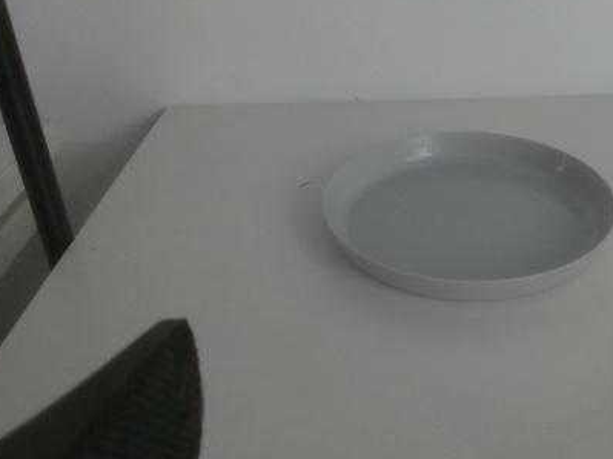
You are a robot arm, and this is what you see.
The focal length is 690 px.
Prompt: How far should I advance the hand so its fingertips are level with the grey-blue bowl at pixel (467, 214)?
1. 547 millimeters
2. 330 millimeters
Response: 2.

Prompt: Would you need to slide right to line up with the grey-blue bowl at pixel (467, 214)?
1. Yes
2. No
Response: 1.

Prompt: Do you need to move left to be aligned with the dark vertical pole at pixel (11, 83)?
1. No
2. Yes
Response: 2.

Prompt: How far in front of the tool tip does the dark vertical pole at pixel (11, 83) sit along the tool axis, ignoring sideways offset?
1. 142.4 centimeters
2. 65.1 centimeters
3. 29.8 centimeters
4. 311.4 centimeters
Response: 3.

